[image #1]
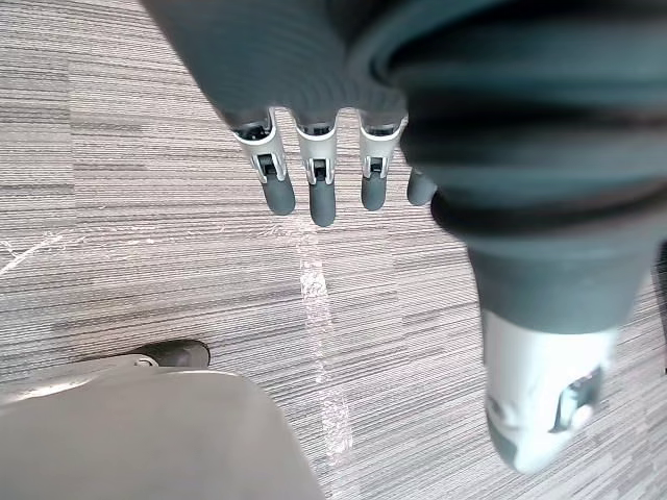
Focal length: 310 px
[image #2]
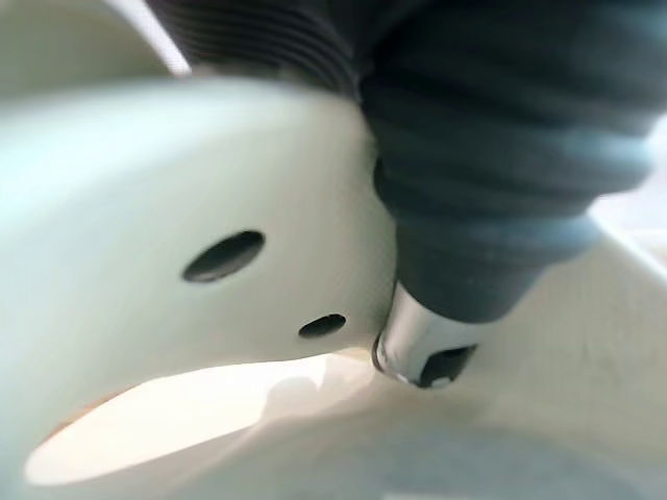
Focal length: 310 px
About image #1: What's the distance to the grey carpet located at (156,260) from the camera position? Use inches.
It's roughly 18.7 inches from the lens.

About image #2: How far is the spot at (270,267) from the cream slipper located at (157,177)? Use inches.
My estimate is 1.0 inches.

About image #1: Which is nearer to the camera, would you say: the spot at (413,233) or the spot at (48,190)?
The spot at (48,190) sits closer.

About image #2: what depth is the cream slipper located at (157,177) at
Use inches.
It's roughly 1.8 inches from the lens.

